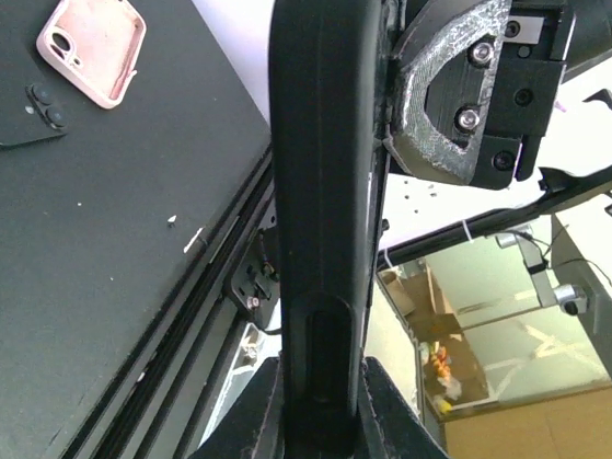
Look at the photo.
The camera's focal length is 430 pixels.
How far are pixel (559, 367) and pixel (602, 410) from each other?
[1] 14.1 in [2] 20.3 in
[1] 14.1 in
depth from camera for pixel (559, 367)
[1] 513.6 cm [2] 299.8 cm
[2] 299.8 cm
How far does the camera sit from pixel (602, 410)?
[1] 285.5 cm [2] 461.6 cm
[1] 285.5 cm
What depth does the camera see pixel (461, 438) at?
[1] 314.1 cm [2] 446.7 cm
[1] 314.1 cm
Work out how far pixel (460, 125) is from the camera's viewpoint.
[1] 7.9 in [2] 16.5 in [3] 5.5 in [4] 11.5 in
[3] 5.5 in
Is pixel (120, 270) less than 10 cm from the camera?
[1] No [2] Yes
[1] No
